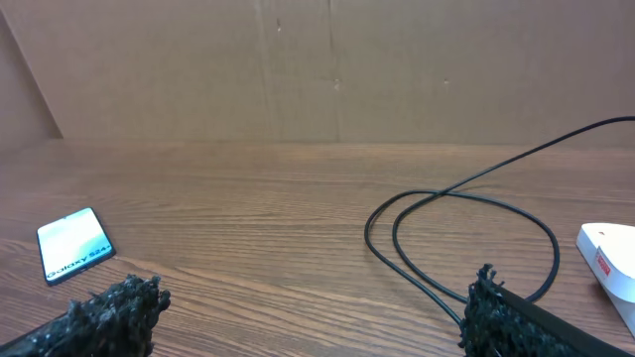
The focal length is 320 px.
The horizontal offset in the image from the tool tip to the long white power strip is 24 centimeters to the right.
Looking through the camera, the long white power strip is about 25 centimeters away.
